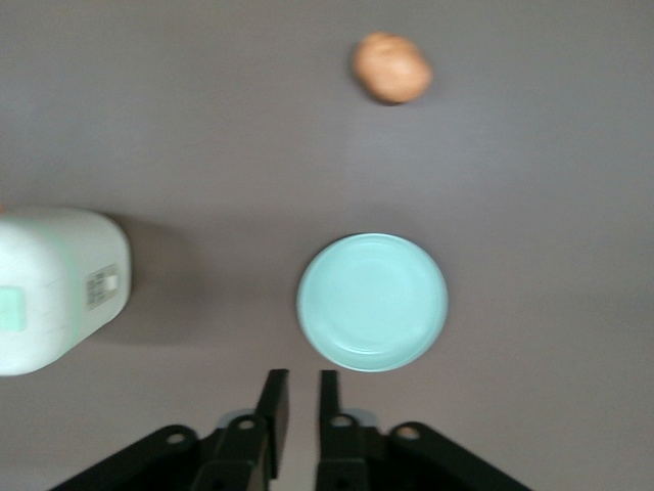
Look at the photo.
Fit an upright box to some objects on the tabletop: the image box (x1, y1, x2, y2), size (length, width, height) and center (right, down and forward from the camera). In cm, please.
- brown potato: [353, 32, 432, 103], [9.4, 7.1, 4.9], [7.8, -21.8, 49.0] cm

